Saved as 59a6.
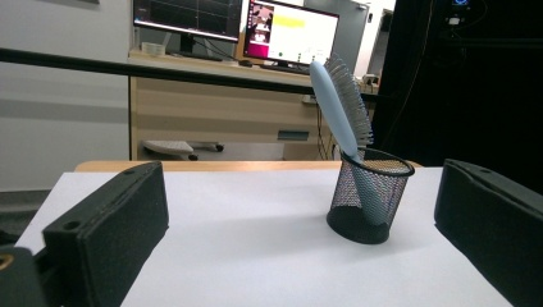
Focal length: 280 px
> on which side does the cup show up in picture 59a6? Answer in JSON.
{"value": "right"}
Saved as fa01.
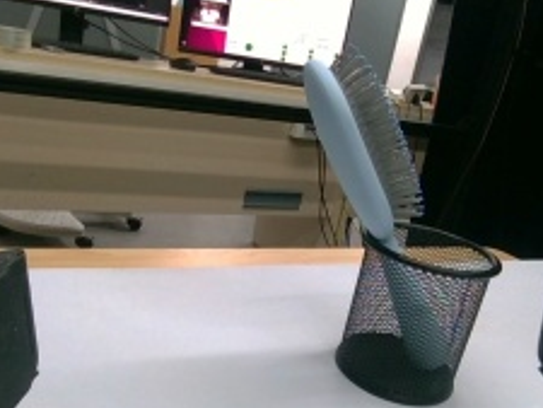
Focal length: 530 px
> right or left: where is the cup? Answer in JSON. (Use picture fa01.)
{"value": "right"}
